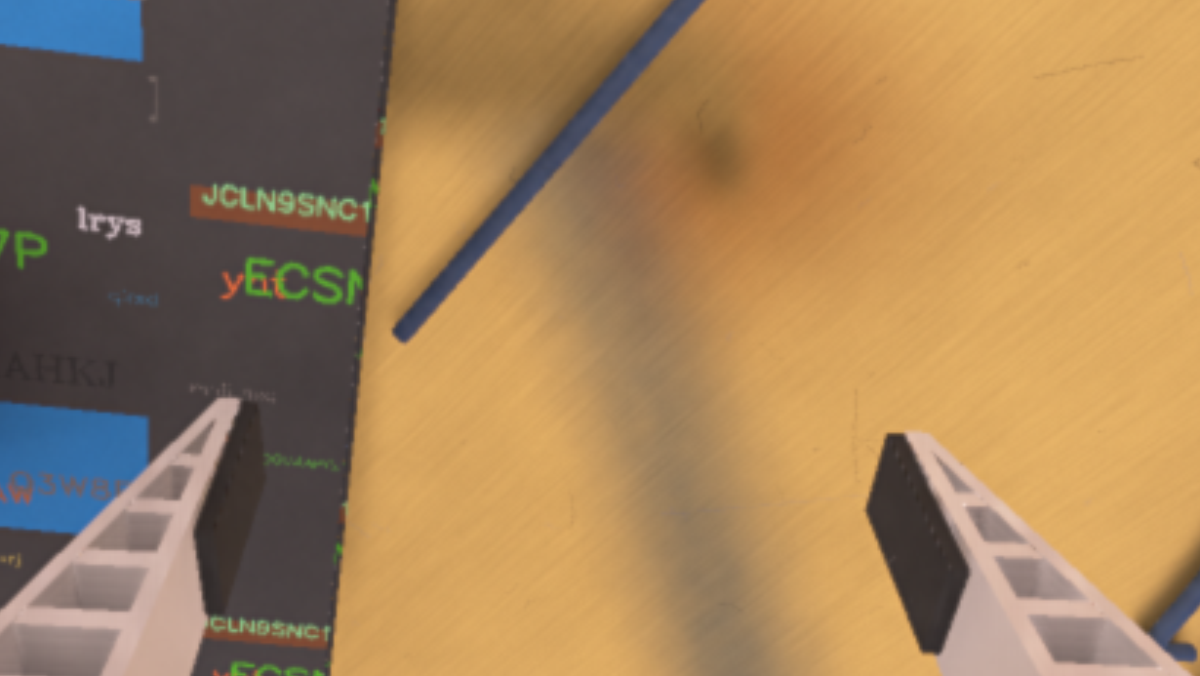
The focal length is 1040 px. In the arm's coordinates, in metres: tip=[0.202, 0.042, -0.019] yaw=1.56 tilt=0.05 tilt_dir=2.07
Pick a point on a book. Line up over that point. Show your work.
Book: pixel (4, 13)
Where the gripper would land: (544, 281)
Offset right in the image: about -0.069 m
Offset up in the image: about 0.053 m
Image right, in the arm's axes = (cos(yaw), sin(yaw)) = (cos(1.56), sin(1.56)) = (0.011, 1.000)
Image up, in the arm's axes = (-sin(yaw), cos(yaw)) = (-1.000, 0.011)
Move = offset right * image right + offset up * image up = -0.069 * (0.011, 1.000) + 0.053 * (-1.000, 0.011) = (-0.054, -0.068) m
Goal = tip + move = (0.202, 0.042) + (-0.054, -0.068) = (0.148, -0.026) m
Length of the move = sqrt((-0.054)^2 + (-0.068)^2) = 0.087 m
Already lined up (within 0.02 m)? 0.087 >= 0.02, so no
